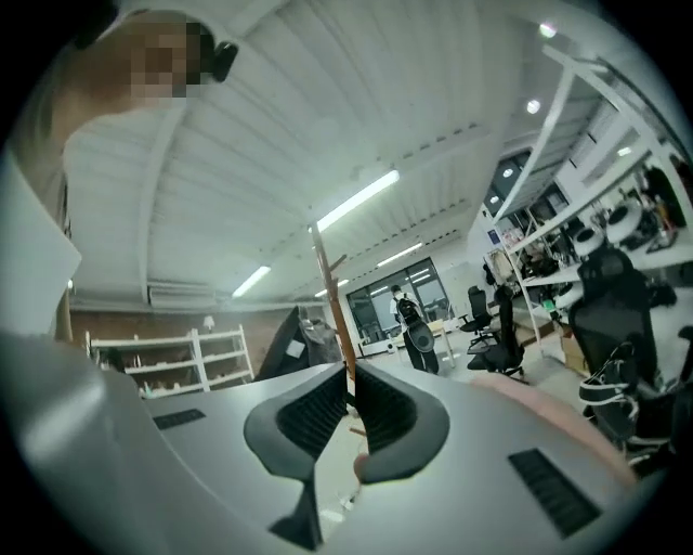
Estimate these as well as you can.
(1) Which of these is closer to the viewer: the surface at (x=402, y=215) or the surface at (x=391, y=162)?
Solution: The surface at (x=391, y=162).
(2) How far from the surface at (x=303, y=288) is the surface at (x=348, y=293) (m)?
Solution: 1.74 meters.
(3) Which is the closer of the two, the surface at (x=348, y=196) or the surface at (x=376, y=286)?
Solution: The surface at (x=348, y=196).
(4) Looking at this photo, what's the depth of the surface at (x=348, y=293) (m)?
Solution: 5.95 meters.
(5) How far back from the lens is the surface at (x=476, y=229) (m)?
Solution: 4.22 meters.
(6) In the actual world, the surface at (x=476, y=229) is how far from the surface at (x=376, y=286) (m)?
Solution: 3.85 meters.
